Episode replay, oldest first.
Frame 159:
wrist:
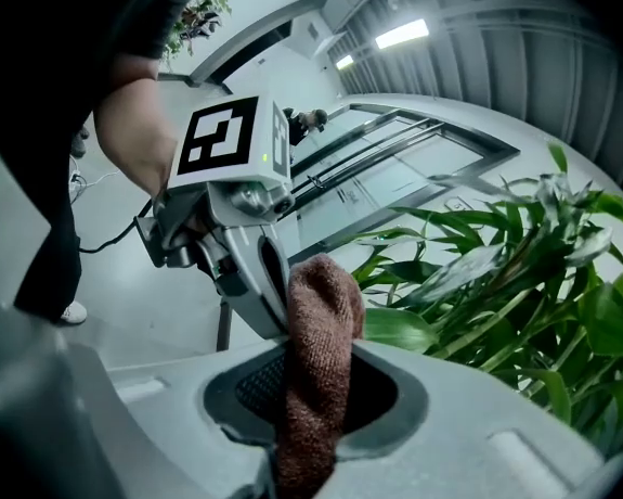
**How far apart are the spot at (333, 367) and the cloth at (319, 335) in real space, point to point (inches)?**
0.6

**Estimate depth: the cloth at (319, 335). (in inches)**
2.9

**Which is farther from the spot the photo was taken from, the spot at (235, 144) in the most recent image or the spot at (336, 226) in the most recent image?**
spot at (336, 226) in the most recent image

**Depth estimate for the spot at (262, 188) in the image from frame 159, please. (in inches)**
4.9

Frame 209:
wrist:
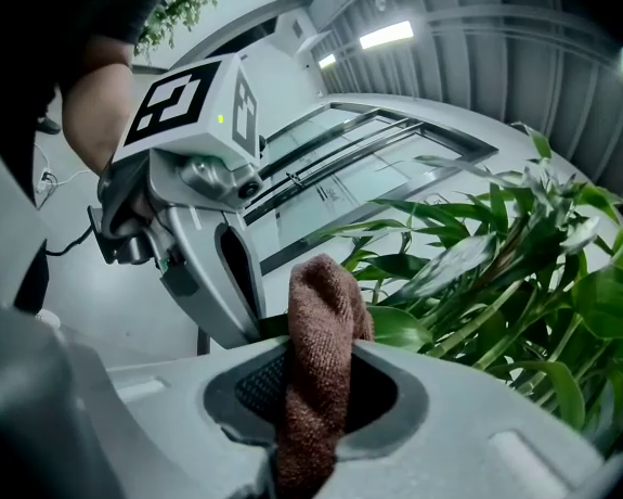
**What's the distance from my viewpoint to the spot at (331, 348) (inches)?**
2.8

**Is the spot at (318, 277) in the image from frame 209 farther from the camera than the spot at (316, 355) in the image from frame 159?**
yes

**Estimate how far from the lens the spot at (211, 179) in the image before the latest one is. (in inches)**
3.1

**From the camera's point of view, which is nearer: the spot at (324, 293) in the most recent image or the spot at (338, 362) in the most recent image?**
spot at (338, 362) in the most recent image

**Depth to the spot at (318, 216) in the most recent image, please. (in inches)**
48.1

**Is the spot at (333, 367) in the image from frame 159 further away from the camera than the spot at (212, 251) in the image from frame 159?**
no

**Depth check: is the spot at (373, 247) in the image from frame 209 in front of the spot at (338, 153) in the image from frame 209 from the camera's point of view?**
yes

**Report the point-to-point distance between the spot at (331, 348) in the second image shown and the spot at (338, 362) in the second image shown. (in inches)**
0.3

